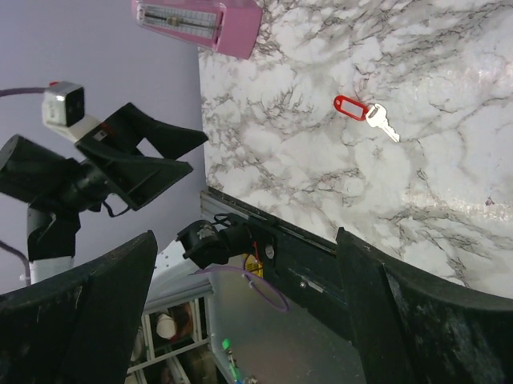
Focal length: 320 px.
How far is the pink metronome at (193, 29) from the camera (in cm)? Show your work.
Real size ~ 18.4 cm
Opposite edges: (149, 29), (258, 29)
Apparent size = 258 - 149 = 109 px
Distance = focal length * real size / apparent size = 320 * 18.4 / 109 = 54.0 cm
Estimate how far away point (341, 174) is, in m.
0.438
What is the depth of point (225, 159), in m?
0.752
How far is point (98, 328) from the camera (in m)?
0.094
